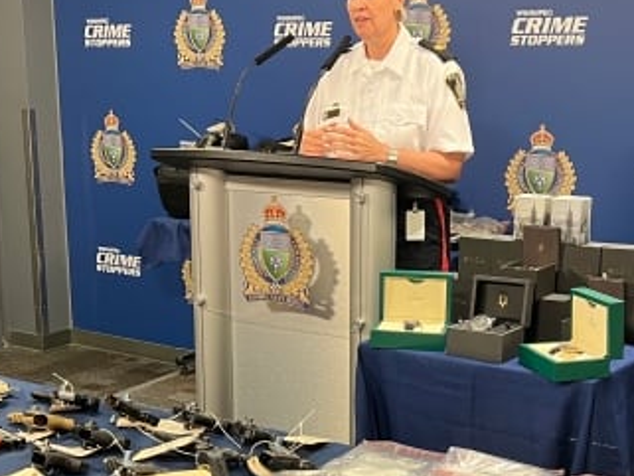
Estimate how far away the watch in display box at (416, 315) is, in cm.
290.0
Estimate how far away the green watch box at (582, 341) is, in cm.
265.6
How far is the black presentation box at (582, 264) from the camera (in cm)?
291.3
